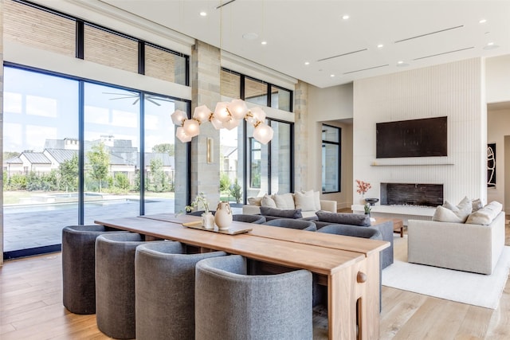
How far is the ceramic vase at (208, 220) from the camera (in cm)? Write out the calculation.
Edges: (208, 211), (208, 229)
Real span ≈ 17.0 cm
Span in pixels = 229 - 211 = 18 px
Focal length ≈ 330 px
Depth = focal length × real span / span in pixels = 330 × 17.0 / 18 = 311.7 cm
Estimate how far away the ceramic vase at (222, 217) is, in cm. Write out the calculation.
Edges: (223, 201), (223, 230)
Real span ≈ 26.8 cm
Span in pixels = 230 - 201 = 29 px
Depth = focal length × real span / span in pixels = 330 × 26.8 / 29 = 305.0 cm
